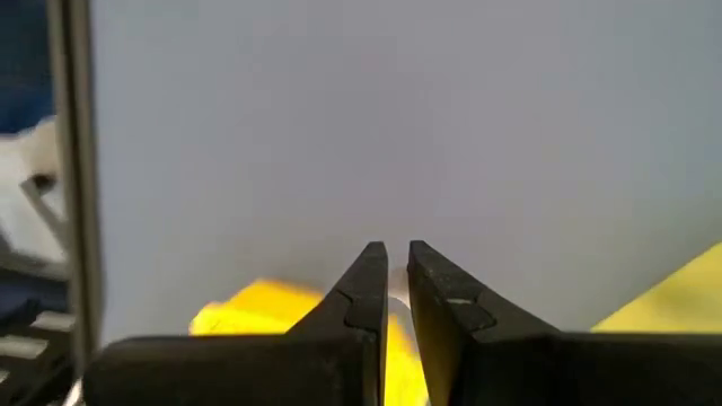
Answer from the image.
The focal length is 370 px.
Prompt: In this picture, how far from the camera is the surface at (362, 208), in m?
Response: I'd estimate 0.208 metres.

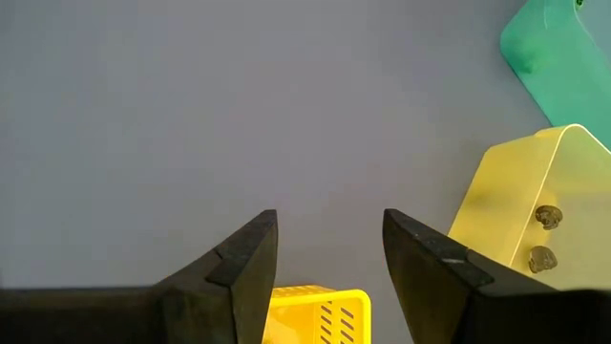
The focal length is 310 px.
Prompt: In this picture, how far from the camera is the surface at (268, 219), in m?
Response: I'd estimate 0.095 metres.

